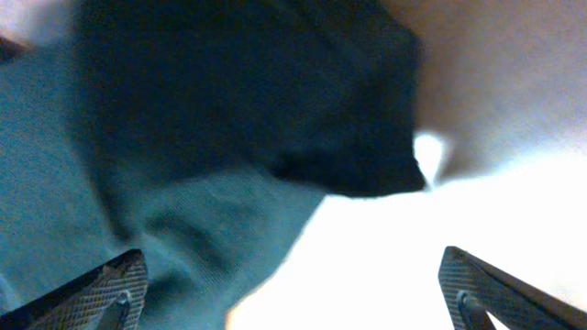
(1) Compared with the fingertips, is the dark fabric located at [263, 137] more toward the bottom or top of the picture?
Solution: The dark fabric located at [263, 137] is nearer the top of the picture than the fingertips.
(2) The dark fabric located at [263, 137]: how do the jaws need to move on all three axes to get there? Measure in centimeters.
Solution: About 0.8 cm left, 4.0 cm up and 1.6 cm forward.
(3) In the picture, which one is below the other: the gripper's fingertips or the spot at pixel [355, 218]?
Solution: The gripper's fingertips appear below the spot at pixel [355, 218] in the picture.
